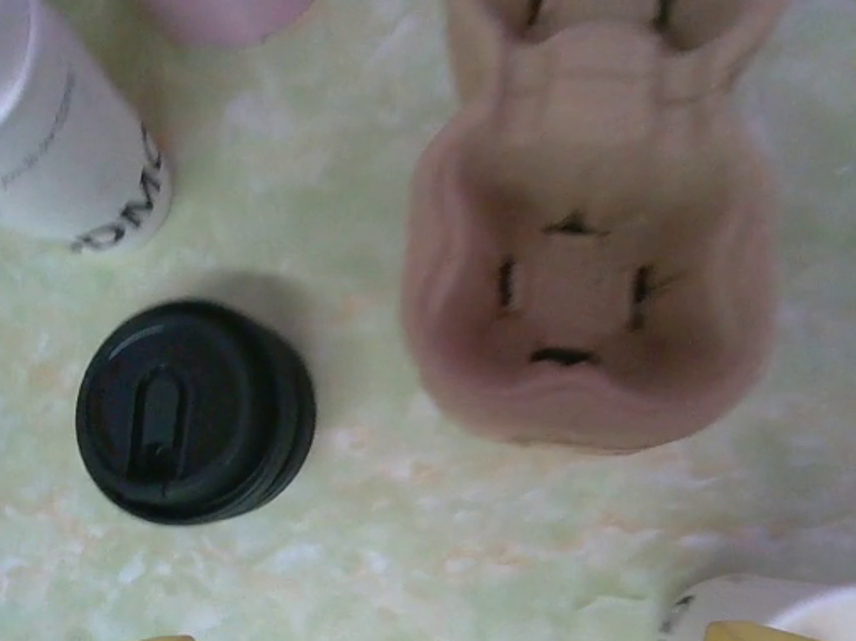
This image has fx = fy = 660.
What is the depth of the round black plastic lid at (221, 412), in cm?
24.9
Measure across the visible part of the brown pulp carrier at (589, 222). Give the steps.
True size ≈ 10.4 cm
Edge pixels: (409, 218), (771, 228)
Size in the image = sqrt((771 - 409)^2 + (228 - 218)^2) = 362 px
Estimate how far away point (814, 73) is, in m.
0.282
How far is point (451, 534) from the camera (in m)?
0.274
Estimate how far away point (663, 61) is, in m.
0.193
